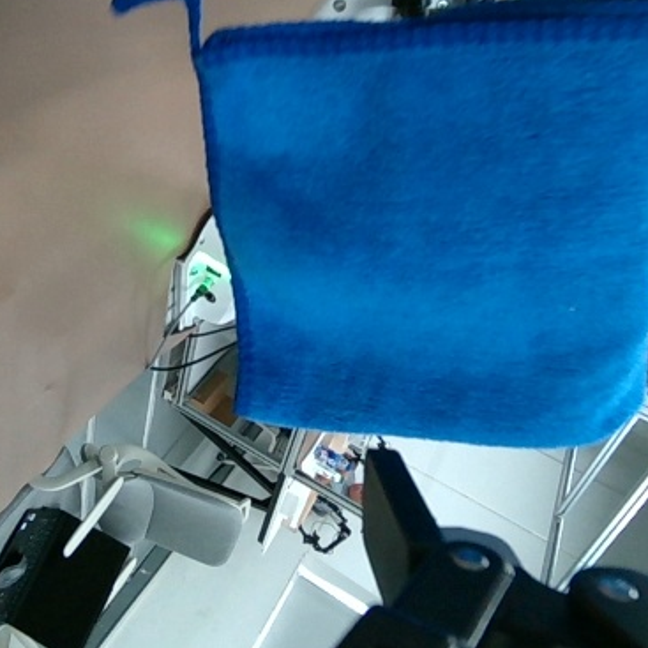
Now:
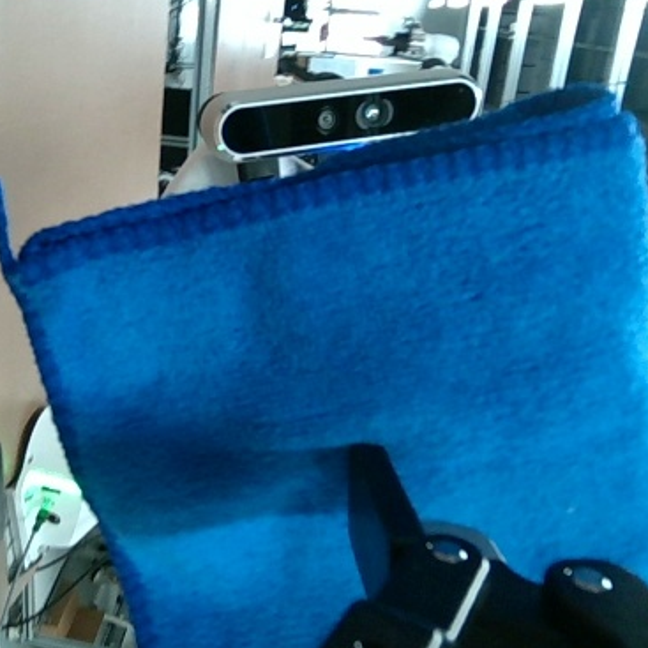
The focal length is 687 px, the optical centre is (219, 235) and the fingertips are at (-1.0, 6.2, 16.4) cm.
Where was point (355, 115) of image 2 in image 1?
out of view
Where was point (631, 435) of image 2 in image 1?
[632, 261]
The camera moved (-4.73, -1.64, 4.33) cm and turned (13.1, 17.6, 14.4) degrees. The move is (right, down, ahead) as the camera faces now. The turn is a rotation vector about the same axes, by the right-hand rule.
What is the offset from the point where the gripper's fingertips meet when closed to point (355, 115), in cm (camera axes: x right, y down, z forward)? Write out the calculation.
Same point in image 1: out of view, so can't triangulate
Depth by eye ≈ 27.6 cm
Right of the camera = (x − centre x) × depth / focal length = (355 − 219) × 27.6 / 687 = 5.5 cm
Down from the camera = (y − centre y) × depth / focal length = (115 − 235) × 27.6 / 687 = -4.8 cm
Offset = (right, down, depth) − fingertips = (5.5, -4.8, 27.6) − (-1.0, 6.2, 16.4) = (6.5, -11.0, 11.2) cm
Would closing now pinch that exact spot? no
